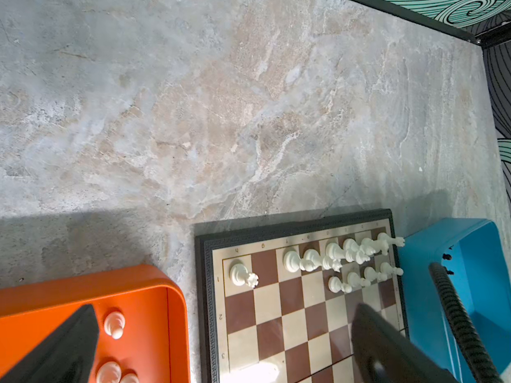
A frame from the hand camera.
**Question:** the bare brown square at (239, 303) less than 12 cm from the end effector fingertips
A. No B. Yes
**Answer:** A. No

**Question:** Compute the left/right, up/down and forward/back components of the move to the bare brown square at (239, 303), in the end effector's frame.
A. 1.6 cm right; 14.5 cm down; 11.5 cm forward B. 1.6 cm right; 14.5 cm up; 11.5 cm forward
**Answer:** A. 1.6 cm right; 14.5 cm down; 11.5 cm forward

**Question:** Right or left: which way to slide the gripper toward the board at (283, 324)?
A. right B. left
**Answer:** A. right

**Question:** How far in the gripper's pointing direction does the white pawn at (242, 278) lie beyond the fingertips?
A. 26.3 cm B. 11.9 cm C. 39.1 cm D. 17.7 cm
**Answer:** B. 11.9 cm

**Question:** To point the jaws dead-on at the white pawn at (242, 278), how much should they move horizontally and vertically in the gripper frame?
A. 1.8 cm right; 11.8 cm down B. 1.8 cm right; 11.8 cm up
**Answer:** A. 1.8 cm right; 11.8 cm down

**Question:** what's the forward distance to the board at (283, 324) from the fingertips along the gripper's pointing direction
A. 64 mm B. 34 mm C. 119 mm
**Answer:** C. 119 mm

